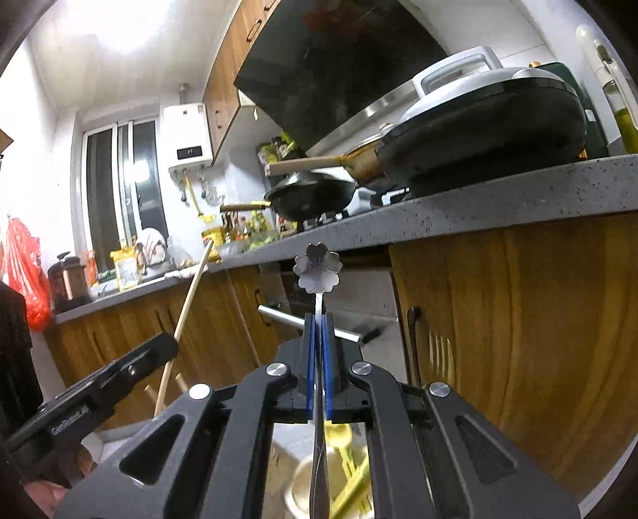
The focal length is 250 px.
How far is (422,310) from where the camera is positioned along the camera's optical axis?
312 millimetres

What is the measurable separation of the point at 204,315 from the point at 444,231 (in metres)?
1.22

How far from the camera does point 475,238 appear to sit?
0.23m

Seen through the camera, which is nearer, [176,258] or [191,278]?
[191,278]

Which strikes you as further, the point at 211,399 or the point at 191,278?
the point at 191,278

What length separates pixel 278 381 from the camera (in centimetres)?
7.5

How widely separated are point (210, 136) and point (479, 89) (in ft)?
6.21

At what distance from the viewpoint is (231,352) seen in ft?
4.02

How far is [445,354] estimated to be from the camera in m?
0.29

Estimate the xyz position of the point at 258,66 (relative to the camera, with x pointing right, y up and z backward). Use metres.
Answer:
(-0.269, 0.908, -0.854)

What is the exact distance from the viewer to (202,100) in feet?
5.20

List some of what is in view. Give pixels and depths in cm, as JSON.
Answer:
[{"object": "metal spoon", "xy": [318, 268], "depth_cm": 13.5}, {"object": "lidded cooker", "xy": [487, 128], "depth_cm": 14.1}]

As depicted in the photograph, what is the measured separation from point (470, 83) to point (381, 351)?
41.8 centimetres

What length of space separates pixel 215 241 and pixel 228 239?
90 millimetres

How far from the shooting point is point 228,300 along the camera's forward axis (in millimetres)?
1243

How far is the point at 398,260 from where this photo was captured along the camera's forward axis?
0.33m

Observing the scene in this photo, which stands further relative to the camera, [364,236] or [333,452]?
[364,236]

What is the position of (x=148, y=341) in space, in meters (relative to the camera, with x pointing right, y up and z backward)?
(-0.105, -0.050, -0.122)
